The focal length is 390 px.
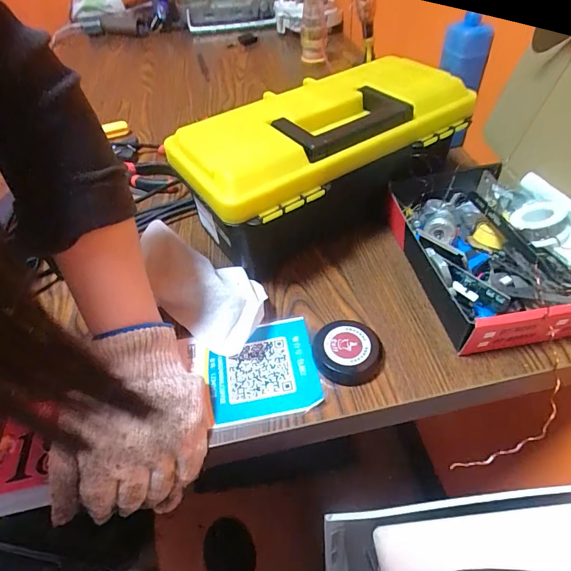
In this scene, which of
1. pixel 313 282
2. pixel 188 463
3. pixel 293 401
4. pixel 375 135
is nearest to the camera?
pixel 188 463

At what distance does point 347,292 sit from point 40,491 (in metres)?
0.296

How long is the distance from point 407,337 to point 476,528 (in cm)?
16.8

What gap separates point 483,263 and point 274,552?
0.672 m

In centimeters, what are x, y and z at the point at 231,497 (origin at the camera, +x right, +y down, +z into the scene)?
(-10.5, 41.2, 75.5)

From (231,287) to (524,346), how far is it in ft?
0.852

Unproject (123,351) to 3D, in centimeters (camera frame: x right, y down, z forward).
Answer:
(-12.0, 4.9, 28.9)

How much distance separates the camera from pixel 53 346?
0.304 m

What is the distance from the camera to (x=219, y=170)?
12.79 inches

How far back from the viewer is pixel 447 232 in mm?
344

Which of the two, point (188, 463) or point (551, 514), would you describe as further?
point (551, 514)

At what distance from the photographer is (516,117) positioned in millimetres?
375

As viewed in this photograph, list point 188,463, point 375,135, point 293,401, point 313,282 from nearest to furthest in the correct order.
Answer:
point 188,463 → point 293,401 → point 375,135 → point 313,282

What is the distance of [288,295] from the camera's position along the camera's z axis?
385 mm

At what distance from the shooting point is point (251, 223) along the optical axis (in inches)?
12.60

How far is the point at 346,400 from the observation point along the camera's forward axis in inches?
12.00

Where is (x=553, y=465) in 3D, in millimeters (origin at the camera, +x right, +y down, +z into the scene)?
(297, 199, 429)

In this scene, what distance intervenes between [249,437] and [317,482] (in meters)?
0.581

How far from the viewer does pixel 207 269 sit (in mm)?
373

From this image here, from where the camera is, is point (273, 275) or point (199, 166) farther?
point (273, 275)

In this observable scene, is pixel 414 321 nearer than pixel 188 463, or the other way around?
pixel 188 463

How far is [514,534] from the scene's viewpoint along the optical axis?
1.052ft

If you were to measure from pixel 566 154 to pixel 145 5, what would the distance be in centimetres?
143.0
